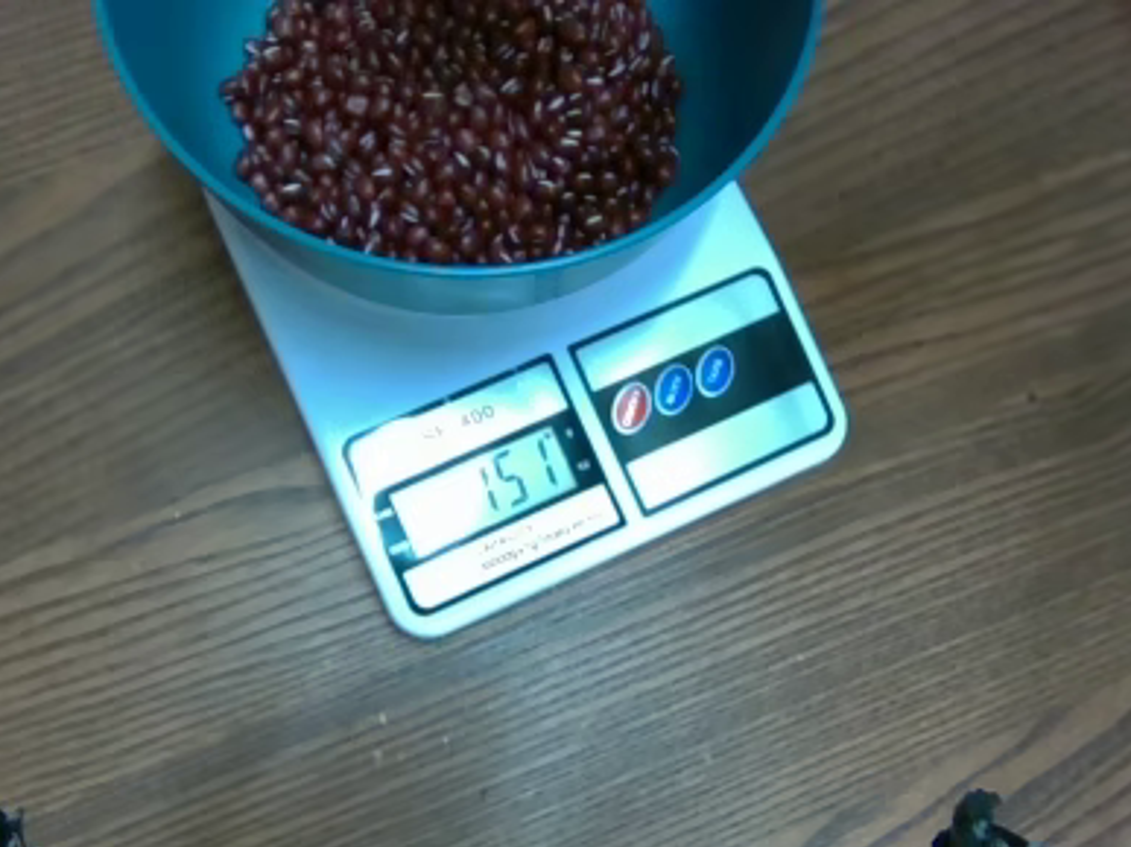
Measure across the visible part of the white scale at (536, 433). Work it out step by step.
Physical size ≈ 15.2 cm
Edge pixels: (307, 428), (761, 228)
Size in the image = √((761 - 307)² + (428 - 228)²) = 496 px
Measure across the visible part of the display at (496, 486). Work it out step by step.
Physical size ≈ 5.2 cm
Edge pixels: (404, 528), (564, 456)
Size in the image = √((564 - 404)² + (528 - 456)²) = 175 px
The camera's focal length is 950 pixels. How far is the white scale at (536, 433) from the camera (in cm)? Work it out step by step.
Depth = focal length · physical size / size in the image = 950 · 15.2 / 496 = 29.1 cm
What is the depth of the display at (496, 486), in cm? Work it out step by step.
Depth = focal length · physical size / size in the image = 950 · 5.2 / 175 = 28.2 cm
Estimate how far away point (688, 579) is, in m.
0.295
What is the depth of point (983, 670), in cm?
29.6
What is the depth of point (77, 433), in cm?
29.2
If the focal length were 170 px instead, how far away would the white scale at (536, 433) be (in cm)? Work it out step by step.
Depth = focal length · physical size / size in the image = 170 · 15.2 / 496 = 5.2 cm
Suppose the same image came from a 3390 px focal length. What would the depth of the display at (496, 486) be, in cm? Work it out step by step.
Depth = focal length · physical size / size in the image = 3390 · 5.2 / 175 = 100.7 cm
